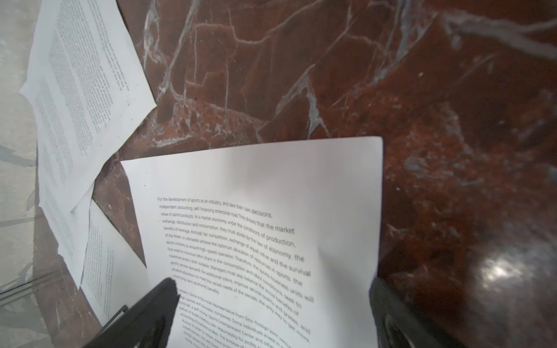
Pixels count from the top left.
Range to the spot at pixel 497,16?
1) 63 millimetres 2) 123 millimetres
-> 1
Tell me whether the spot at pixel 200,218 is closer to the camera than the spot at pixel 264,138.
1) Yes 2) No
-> 2
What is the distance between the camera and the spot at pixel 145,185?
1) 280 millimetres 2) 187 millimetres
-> 2
